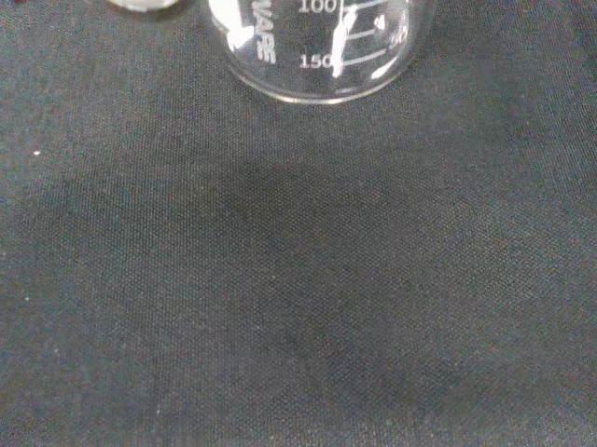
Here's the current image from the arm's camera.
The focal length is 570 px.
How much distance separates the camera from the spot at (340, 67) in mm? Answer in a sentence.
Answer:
In this image, the depth of the spot at (340, 67) is roughly 147 millimetres.
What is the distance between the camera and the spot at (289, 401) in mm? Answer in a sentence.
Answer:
The distance from the camera to the spot at (289, 401) is 124 millimetres.
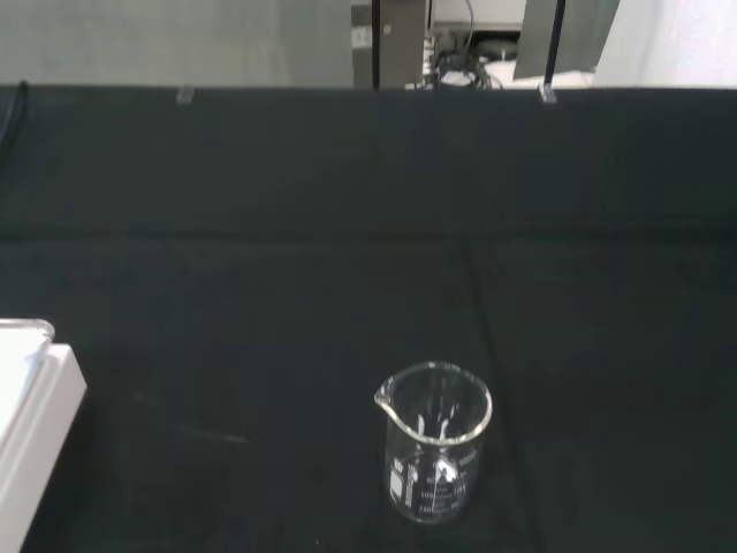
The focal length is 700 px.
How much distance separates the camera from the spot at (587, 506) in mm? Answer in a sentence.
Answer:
In this image, the depth of the spot at (587, 506) is roughly 506 millimetres.
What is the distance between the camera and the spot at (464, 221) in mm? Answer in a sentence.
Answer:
The distance from the camera to the spot at (464, 221) is 762 millimetres.
